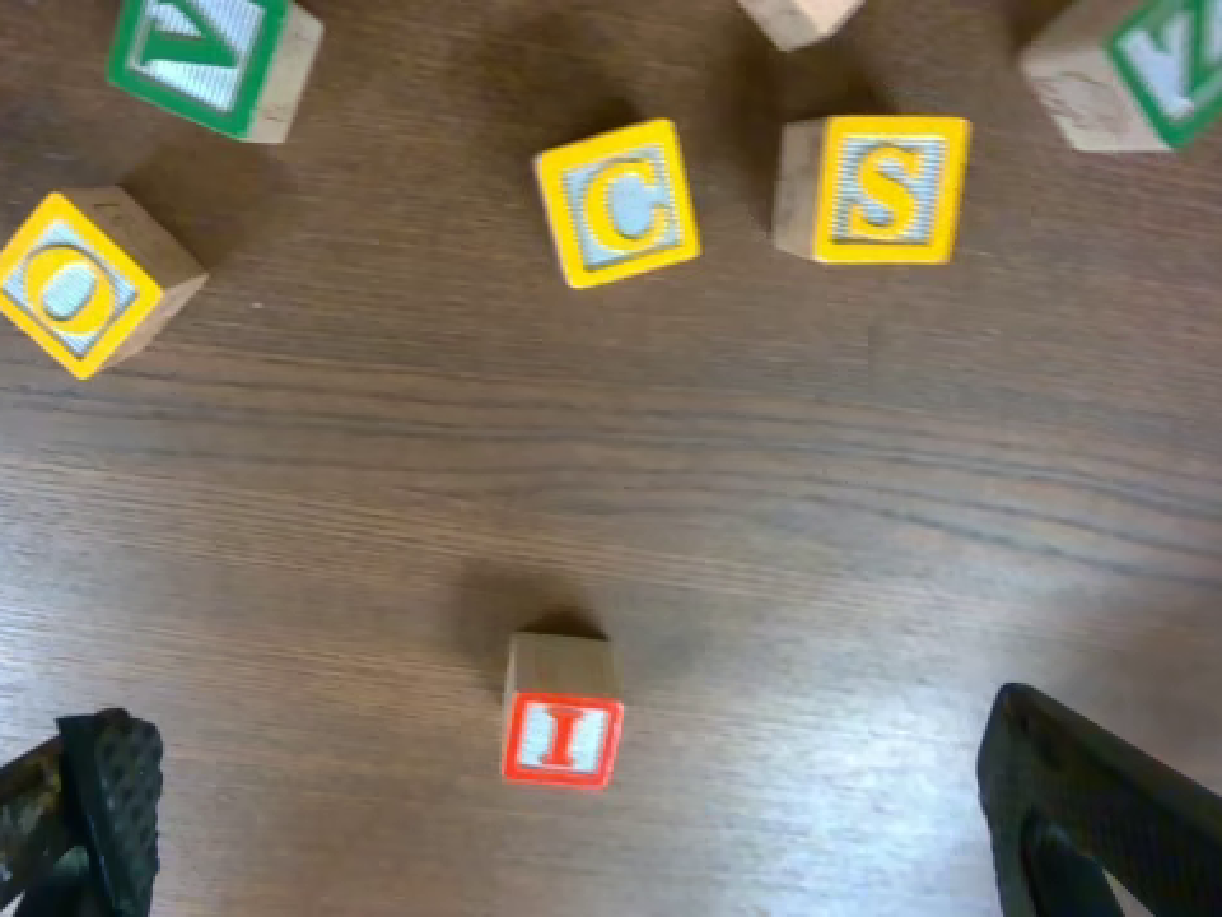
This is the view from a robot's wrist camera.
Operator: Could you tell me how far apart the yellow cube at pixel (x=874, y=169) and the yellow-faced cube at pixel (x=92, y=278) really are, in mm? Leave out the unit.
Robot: 174
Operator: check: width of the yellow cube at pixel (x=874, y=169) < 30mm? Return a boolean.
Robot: false
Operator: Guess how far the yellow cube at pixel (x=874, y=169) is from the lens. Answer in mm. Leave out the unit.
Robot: 182
